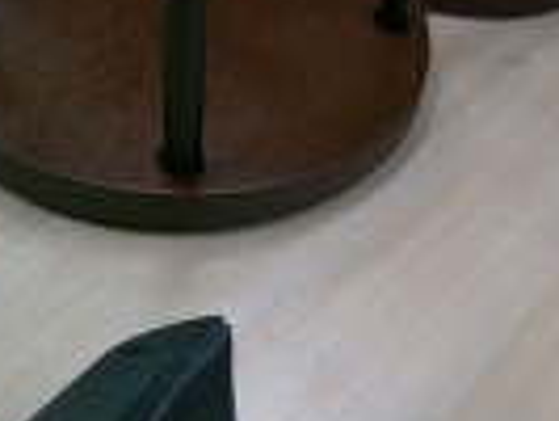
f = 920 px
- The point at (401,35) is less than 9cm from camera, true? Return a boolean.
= False
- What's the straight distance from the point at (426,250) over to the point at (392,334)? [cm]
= 2.2
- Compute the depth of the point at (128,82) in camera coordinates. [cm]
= 19.3
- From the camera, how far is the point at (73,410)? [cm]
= 8.5
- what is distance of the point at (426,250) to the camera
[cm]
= 18.6
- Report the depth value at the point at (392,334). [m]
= 0.172
